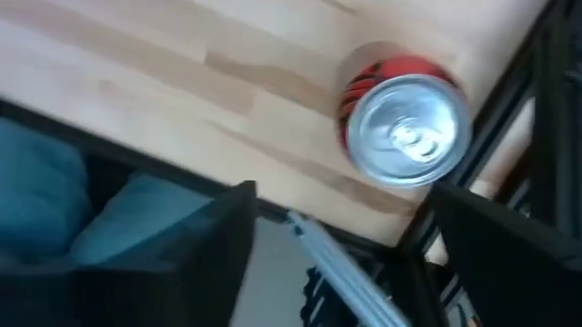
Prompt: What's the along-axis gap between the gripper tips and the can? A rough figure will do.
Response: 53 millimetres.

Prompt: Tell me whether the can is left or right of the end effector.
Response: Right.

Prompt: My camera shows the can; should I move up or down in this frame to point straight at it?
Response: Up.

